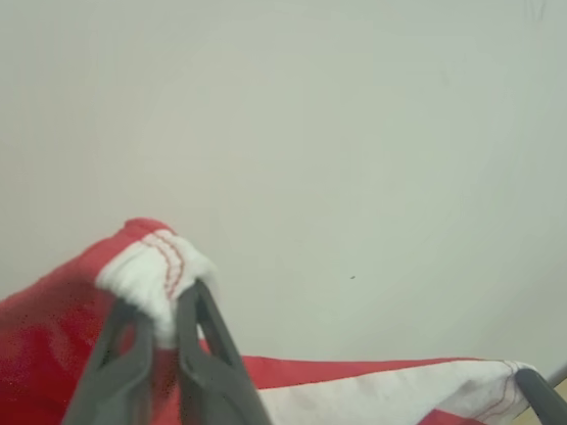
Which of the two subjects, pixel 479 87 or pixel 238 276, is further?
pixel 479 87

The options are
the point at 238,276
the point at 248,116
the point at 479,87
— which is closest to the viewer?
the point at 248,116

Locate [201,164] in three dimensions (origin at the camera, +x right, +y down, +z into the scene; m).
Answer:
(-0.068, -0.041, 0.424)

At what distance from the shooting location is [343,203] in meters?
0.548

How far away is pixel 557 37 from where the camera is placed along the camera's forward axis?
606mm

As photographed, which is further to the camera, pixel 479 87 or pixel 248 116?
pixel 479 87

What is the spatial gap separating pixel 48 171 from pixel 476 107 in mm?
442

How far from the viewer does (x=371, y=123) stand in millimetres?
519

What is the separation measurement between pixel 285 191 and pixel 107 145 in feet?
0.619

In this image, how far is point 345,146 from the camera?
1.684 ft

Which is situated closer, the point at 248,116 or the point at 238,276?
the point at 248,116

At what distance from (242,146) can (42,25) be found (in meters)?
0.192

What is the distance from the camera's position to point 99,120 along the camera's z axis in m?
0.352

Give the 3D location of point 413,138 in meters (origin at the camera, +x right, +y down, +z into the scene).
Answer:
(0.124, -0.071, 0.558)

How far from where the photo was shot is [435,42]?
1.707ft

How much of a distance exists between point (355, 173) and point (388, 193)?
0.199 feet

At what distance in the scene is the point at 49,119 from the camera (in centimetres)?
32.8

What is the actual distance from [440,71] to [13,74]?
1.294 ft

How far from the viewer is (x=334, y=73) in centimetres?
46.7

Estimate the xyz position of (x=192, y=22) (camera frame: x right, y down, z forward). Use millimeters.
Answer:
(-65, -135, 367)

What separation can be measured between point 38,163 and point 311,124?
0.245 metres

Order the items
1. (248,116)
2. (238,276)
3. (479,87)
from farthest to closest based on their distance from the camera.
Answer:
(479,87) > (238,276) > (248,116)

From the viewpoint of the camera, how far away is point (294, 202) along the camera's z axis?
20.07 inches
